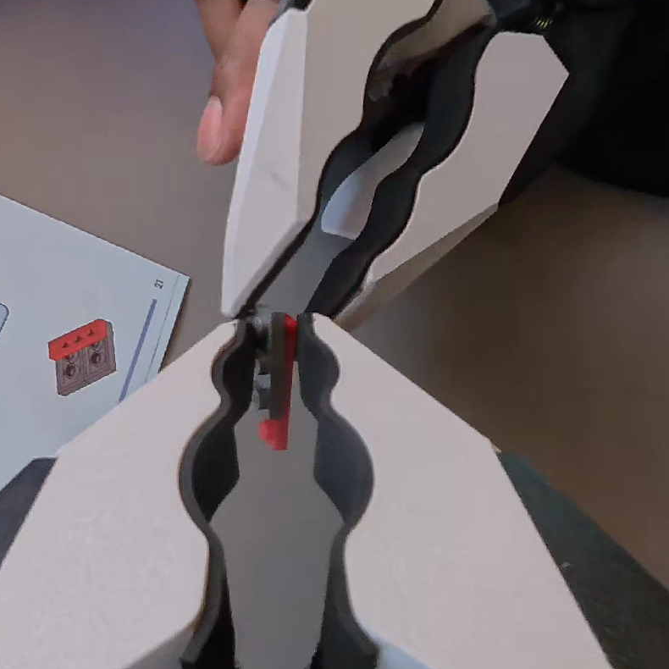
Need to know if the point at 252,324 is further from the camera than the point at 568,193. Answer: No.
Is the point at 223,649 or is the point at 155,125 the farther one from the camera? Reply in plain English. Answer: As for the point at 223,649 and the point at 155,125, the farther away is the point at 155,125.
What's the straight distance from the point at 376,54 over to the point at 464,484? Reply in plain English. Answer: distance from the point at 376,54 to the point at 464,484 is roughly 4.1 inches
From the viewpoint of this shot, is the point at 464,484 under 1.5 inches away? Answer: No.
Looking at this photo, what's the depth of the point at 264,113? Reply in plain English. Answer: In camera coordinates, the point at 264,113 has a depth of 5.9 inches.
How far off is the point at 376,54 from whoever took this picture? Reply in plain English. Answer: The point at 376,54 has a depth from the camera of 6.2 inches.
Can you estimate how far the point at 155,125 is from the point at 264,113? Reply in plain English. Answer: The distance separating the point at 264,113 and the point at 155,125 is roughly 4.4 inches.
